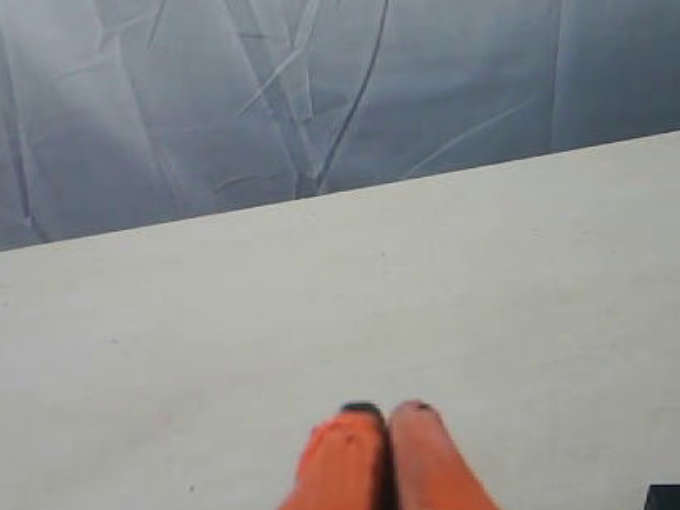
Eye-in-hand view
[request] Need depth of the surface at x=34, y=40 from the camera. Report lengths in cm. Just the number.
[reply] 71.1
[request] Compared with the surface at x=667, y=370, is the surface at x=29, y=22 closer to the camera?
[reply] No
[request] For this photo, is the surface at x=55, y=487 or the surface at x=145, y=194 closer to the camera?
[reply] surface at x=55, y=487
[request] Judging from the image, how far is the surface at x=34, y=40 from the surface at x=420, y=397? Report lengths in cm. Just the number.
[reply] 45.2
